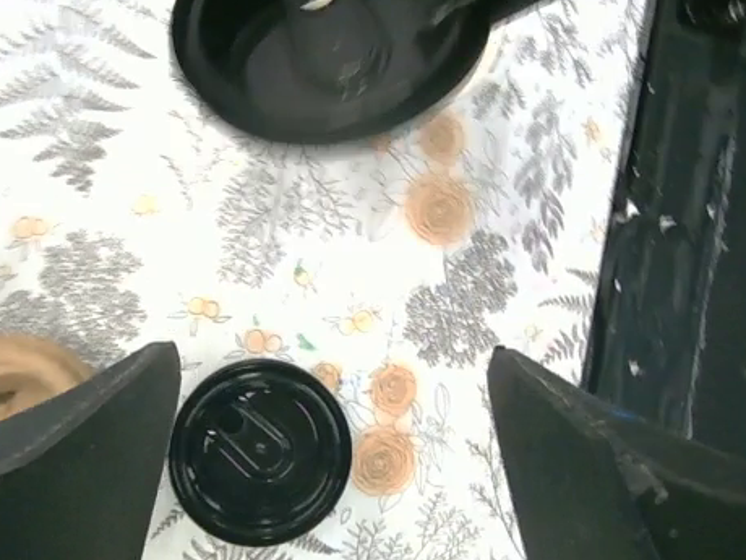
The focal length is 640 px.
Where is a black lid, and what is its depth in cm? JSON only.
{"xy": [260, 455], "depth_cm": 32.6}
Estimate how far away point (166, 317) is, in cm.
33.8
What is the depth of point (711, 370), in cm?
40.1
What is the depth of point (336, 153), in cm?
35.6
